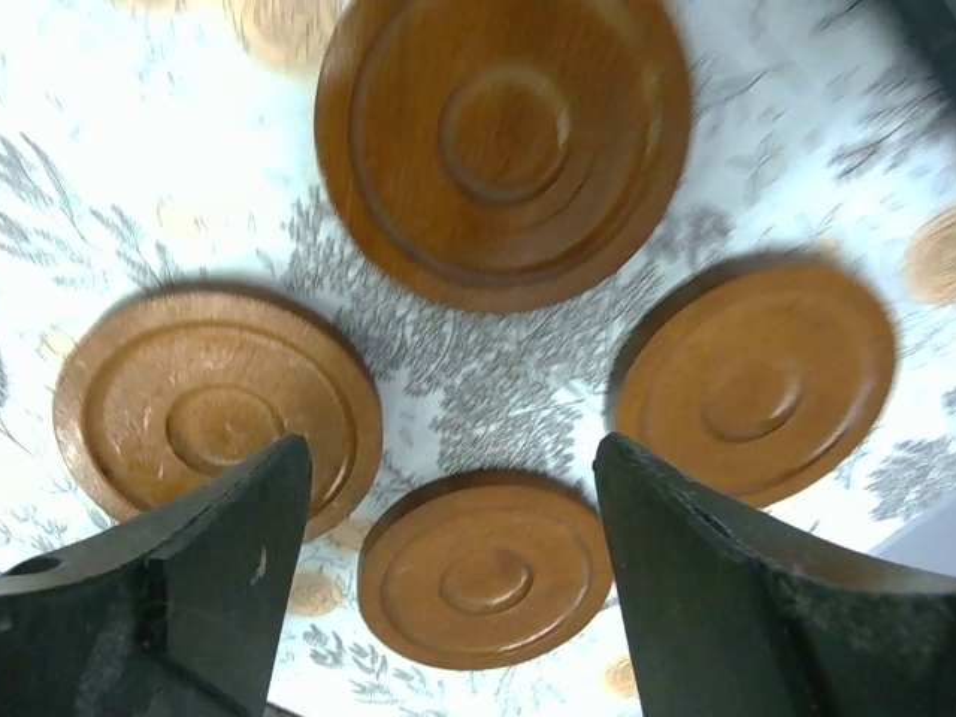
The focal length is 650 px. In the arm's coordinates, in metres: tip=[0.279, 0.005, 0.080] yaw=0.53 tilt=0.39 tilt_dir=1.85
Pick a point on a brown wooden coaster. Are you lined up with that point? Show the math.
Brown wooden coaster: pixel (504, 118)
Going straight down, the gripper lands at: (430, 307)
Gap right in the image ≈ 0.023 m
Gap up in the image ≈ 0.061 m
Image right, in the arm's axes = (cos(yaw), sin(yaw)) = (cos(0.53), sin(0.53)) = (0.863, 0.506)
Image up, in the arm's axes = (-sin(yaw), cos(yaw)) = (-0.506, 0.863)
Move = gap right × image right + gap up × image up = 0.023 × (0.863, 0.506) + 0.061 × (-0.506, 0.863) = (-0.011, 0.064) m
Target = tip + move = (0.279, 0.005) + (-0.011, 0.064) = (0.268, 0.069) m
Distance to move = √((-0.011)² + 0.064²) = 0.065 m
Lined up (within 0.02 m)? 0.065 ≥ 0.02, so no
